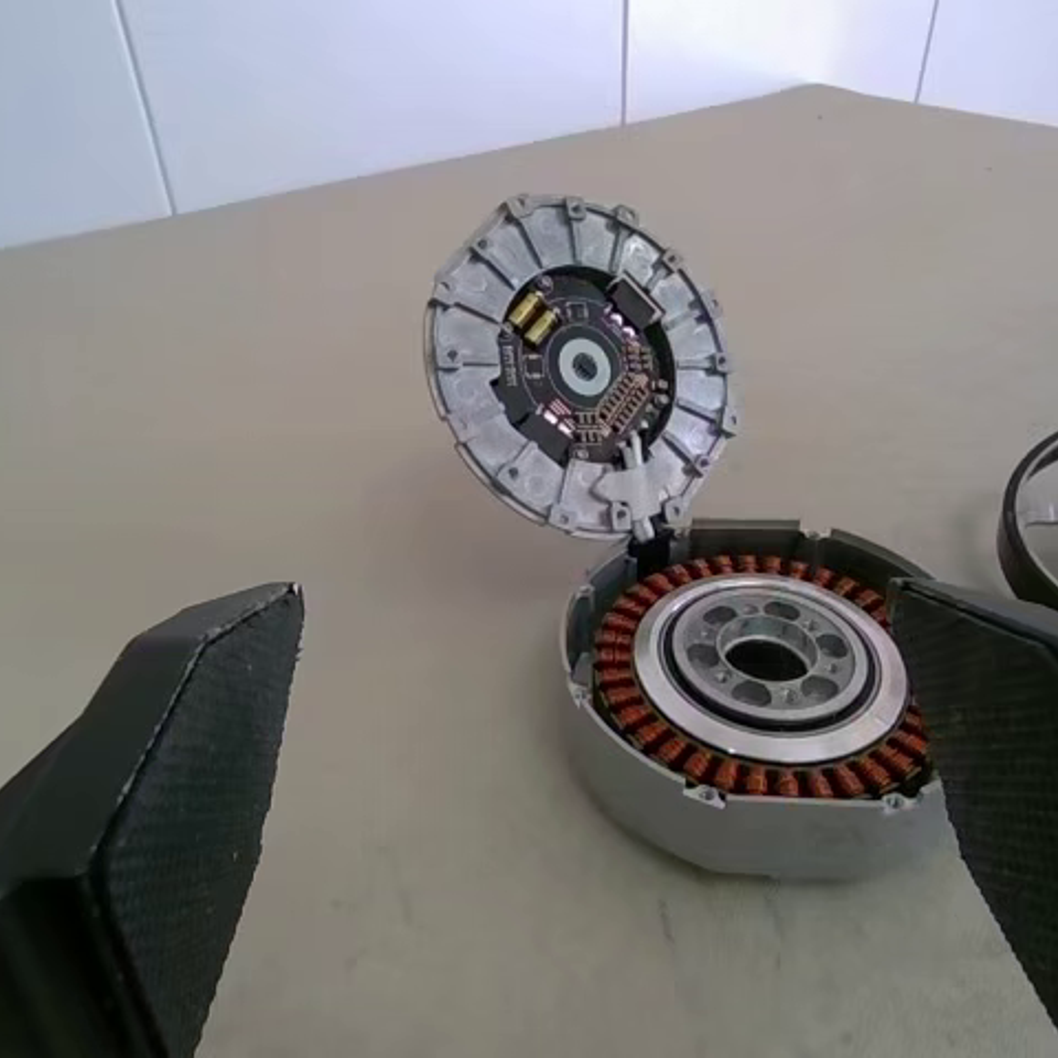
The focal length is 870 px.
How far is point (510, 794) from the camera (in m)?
0.194
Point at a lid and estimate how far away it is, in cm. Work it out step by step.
Pixel: (578, 364)
Opposite edges: (456, 251), (700, 482)
Size in the image = sqrt((700 - 456)^2 + (482 - 251)^2) = 336 px
Actual size: about 8.6 cm
Depth = focal length * actual size / size in the image = 870 * 8.6 / 336 = 22.3 cm
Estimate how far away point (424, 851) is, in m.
0.182
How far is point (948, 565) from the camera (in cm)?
24.8
